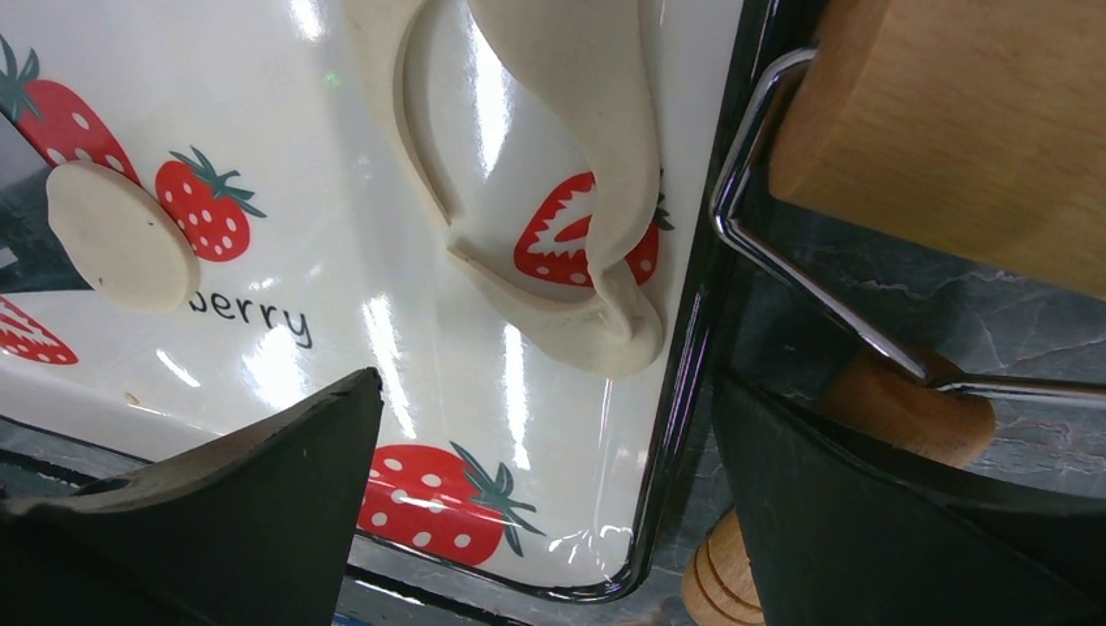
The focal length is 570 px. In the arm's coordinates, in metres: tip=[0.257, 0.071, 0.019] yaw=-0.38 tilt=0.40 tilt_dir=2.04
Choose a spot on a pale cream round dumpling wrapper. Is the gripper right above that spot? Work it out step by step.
Pale cream round dumpling wrapper: pixel (124, 244)
Spot straight below the gripper: (558, 353)
Error right in the picture ≈ -0.151 m
Error up in the picture ≈ 0.012 m
Picture right, in the arm's axes = (cos(yaw), sin(yaw)) = (cos(-0.38), sin(-0.38)) = (0.929, -0.371)
Picture up, in the arm's axes = (-sin(yaw), cos(yaw)) = (0.371, 0.929)
Move = error right · picture right + error up · picture up = -0.151 · (0.929, -0.371) + 0.012 · (0.371, 0.929) = (-0.136, 0.067) m
Goal = tip + move = (0.257, 0.071) + (-0.136, 0.067) = (0.121, 0.138) m
Distance to move = √((-0.136)² + 0.067²) = 0.152 m
Lined up (within 0.02 m)? 0.152 ≥ 0.02, so no
